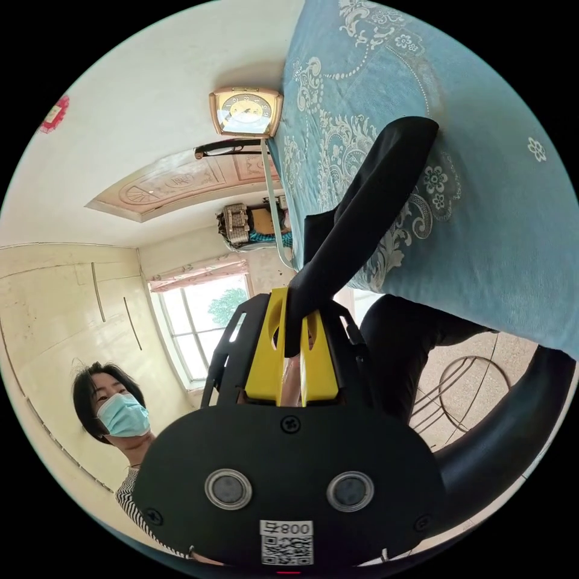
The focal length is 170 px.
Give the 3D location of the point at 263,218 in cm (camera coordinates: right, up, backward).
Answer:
(-40.6, 106.5, -221.7)

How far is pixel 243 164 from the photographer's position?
1.289 meters

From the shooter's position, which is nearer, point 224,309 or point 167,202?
point 167,202

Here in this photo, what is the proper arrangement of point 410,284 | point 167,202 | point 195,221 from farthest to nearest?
point 195,221, point 167,202, point 410,284

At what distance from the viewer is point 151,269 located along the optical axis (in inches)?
103.29

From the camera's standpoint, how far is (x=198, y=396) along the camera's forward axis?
10.780 feet

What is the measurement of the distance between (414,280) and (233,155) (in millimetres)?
1599

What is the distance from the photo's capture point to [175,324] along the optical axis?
321.0 centimetres

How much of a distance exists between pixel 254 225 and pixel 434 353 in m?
2.334

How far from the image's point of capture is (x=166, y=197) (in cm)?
141.7

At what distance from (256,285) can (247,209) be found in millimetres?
1349

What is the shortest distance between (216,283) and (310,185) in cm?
296.2

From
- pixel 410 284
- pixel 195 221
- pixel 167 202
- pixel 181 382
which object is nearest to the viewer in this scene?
pixel 410 284

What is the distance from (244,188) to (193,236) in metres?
1.507

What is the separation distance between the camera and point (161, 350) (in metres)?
2.936

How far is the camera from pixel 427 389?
66.7 cm

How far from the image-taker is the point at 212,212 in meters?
2.134

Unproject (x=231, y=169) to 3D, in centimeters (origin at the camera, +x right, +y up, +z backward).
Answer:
(-58.7, 120.9, -132.9)

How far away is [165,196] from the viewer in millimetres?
1396

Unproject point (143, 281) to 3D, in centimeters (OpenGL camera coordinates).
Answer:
(-300.1, 24.7, -262.7)

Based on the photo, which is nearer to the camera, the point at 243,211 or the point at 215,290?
the point at 243,211

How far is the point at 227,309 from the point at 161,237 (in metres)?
1.882
